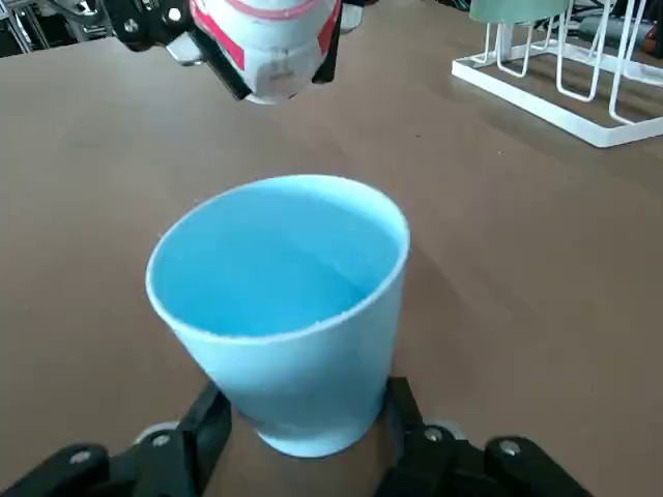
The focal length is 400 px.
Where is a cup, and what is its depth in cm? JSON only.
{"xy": [280, 312], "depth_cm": 17.1}
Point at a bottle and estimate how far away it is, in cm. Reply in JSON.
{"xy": [267, 40], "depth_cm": 15.3}
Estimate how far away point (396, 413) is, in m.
0.12
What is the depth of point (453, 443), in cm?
10.1
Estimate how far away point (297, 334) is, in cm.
9.3
